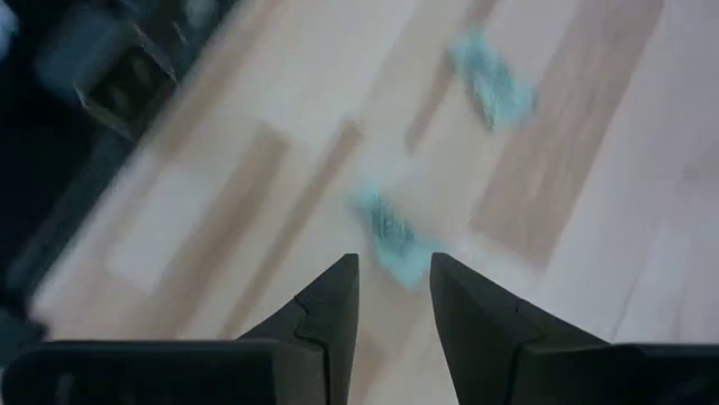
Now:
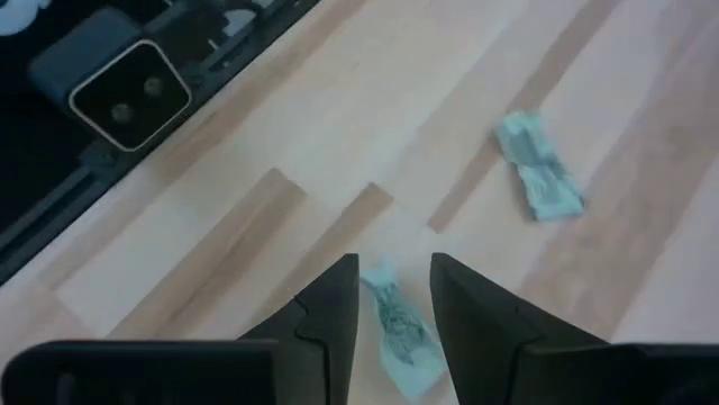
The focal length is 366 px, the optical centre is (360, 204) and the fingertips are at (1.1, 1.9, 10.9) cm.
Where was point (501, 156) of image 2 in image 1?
[457, 75]
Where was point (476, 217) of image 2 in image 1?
[442, 134]
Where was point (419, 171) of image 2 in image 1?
[387, 102]
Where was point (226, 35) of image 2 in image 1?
[185, 13]
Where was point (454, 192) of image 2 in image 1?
[419, 116]
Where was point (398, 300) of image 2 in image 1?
[385, 211]
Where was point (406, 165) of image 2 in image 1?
[375, 98]
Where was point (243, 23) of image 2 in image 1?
[203, 1]
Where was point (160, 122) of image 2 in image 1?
[150, 101]
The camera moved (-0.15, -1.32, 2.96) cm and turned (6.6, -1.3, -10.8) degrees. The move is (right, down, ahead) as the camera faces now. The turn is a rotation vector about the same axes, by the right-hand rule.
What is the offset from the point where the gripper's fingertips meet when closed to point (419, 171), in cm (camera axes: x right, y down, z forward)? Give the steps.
In image 1: (387, 102)
Lens distortion: small
Corrected for the turn = (387, 102) rotated by (-6.6, 1.3, 10.8) degrees = (409, 153)
Disparity in y = 153 - 171 = -18 px
Pixels from centre = 153 - 204 = -51 px
Depth = (focal length * move down - pixels from centre * move ahead) / disparity = (366 * (-1.32) - (-51) * 2.96) / (-18) = (-483.12 - (-150.96)) / (-18) = -332.16 / (-18) = 18.5 cm
Right of the camera = (x - centre x) * depth / focal length = (419 - 360) * 18.5 / 366 = 3.0 cm
Down from the camera = (y - centre y) * depth / focal length = (171 - 204) * 18.5 / 366 = -1.7 cm
From the fingertips = (right, down, depth) - fingertips = (3.0, -1.7, 18.5) - (1.1, 1.9, 10.9) = (1.9, -3.6, 7.6) cm
Between the fingers? no
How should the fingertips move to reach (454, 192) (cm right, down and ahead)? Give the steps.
In image 1: (419, 116)
Lens distortion: small
Corrected for the turn = (419, 116) rotated by (-6.6, 1.3, 10.8) degrees = (438, 172)
Disparity in y = 172 - 192 = -20 px
Pixels from centre = 172 - 204 = -32 px
Depth = (focal length * move down - pixels from centre * move ahead) / disparity = (366 * (-1.32) - (-32) * 2.96) / (-20) = (-483.12 - (-94.72)) / (-20) = -388.4 / (-20) = 19.4 cm
Right of the camera = (x - centre x) * depth / focal length = (454 - 360) * 19.4 / 366 = 5.0 cm
Down from the camera = (y - centre y) * depth / focal length = (192 - 204) * 19.4 / 366 = -0.6 cm
From the fingertips = (right, down, depth) - fingertips = (5.0, -0.6, 19.4) - (1.1, 1.9, 10.9) = (3.9, -2.5, 8.5) cm
Between the fingers? no
